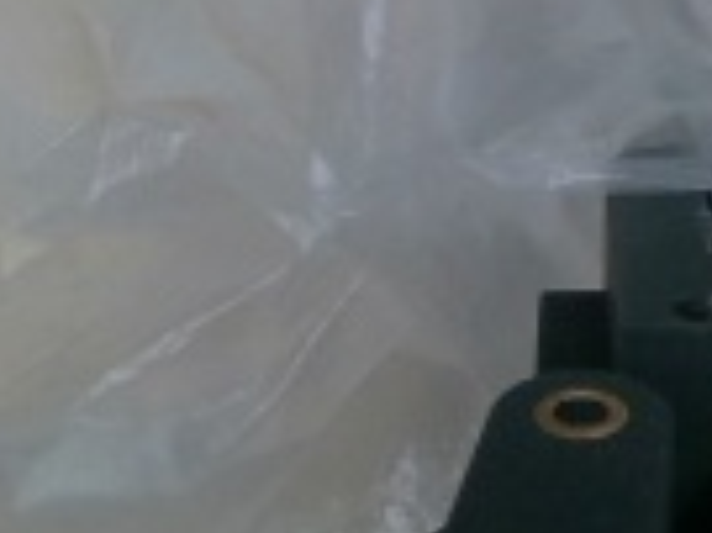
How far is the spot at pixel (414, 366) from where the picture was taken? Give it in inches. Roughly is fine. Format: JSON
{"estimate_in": 6}
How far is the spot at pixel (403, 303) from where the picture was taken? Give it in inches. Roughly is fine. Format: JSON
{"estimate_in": 6}
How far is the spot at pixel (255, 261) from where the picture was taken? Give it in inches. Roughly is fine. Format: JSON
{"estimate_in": 6}
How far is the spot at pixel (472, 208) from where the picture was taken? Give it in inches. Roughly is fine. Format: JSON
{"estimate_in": 5}
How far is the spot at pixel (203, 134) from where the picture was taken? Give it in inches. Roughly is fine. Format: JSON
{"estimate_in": 6}
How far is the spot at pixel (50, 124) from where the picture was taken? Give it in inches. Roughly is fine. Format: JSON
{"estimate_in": 6}
